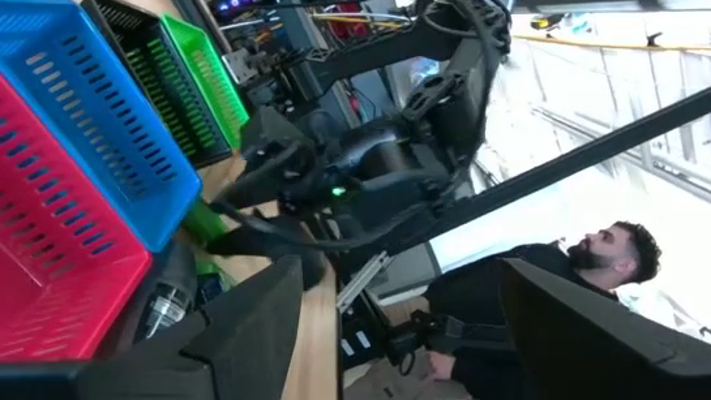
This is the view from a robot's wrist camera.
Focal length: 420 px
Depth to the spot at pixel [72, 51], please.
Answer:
29.2 cm from the camera.
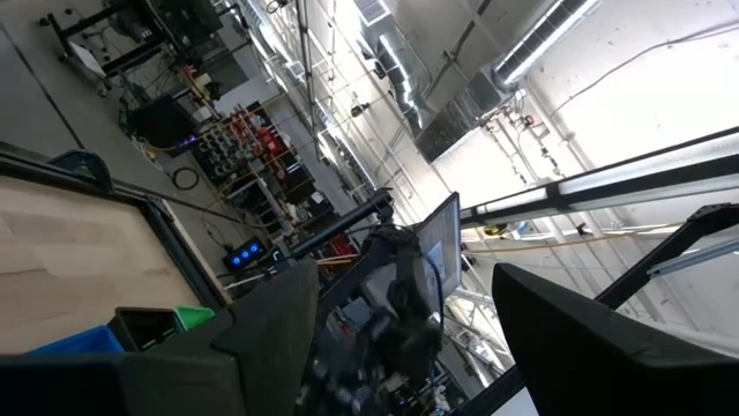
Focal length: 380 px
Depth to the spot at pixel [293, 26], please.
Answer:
489.9 cm from the camera.
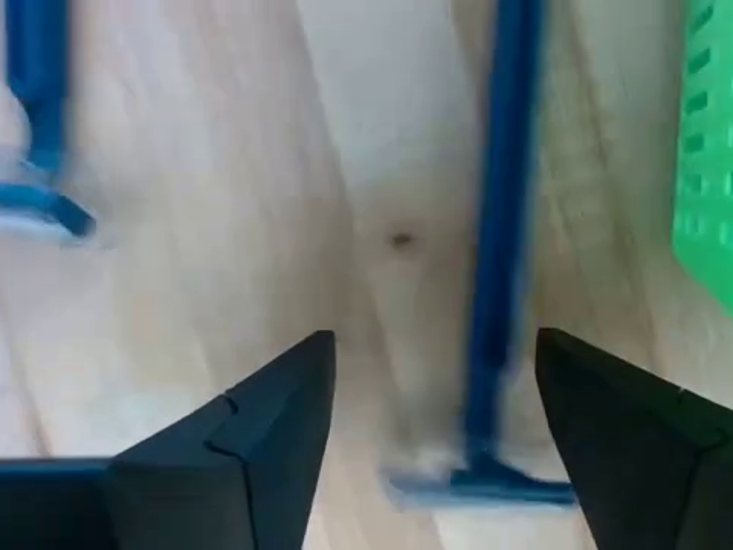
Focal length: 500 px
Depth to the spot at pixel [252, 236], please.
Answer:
12.1 cm from the camera.
